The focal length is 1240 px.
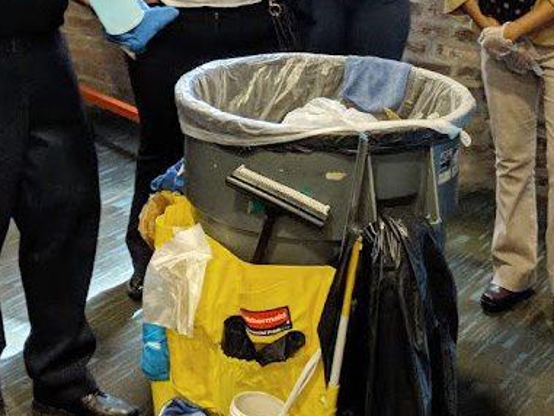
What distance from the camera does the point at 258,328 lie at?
2.46 m

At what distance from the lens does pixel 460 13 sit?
3828 mm

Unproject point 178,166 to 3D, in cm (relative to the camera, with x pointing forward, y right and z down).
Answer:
(295, -23, -10)

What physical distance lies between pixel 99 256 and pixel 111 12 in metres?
1.54

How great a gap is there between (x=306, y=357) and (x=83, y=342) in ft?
2.67

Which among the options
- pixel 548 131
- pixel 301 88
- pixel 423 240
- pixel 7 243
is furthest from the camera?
pixel 7 243

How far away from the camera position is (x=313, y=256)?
97.6 inches

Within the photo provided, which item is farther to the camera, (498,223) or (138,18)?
(498,223)

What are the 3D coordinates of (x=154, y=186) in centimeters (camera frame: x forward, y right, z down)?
(296, -29, -5)

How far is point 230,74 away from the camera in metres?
2.91

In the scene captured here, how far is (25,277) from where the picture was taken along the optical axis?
2992 millimetres

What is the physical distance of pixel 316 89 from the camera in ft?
9.77

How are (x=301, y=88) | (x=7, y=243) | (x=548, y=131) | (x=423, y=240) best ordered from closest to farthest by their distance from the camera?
(x=423, y=240) < (x=301, y=88) < (x=548, y=131) < (x=7, y=243)

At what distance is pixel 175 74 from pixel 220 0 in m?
0.24

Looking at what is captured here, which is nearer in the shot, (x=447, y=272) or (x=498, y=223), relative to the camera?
(x=447, y=272)

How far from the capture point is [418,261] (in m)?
2.38

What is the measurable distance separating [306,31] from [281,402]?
5.14ft

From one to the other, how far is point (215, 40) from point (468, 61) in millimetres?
1479

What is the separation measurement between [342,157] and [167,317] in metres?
0.49

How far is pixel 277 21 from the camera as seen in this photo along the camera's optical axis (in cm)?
340

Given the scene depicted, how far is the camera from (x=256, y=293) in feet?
8.08

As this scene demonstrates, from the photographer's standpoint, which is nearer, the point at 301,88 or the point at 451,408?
the point at 451,408

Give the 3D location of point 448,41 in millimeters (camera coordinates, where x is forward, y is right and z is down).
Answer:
(4561, 637, -617)
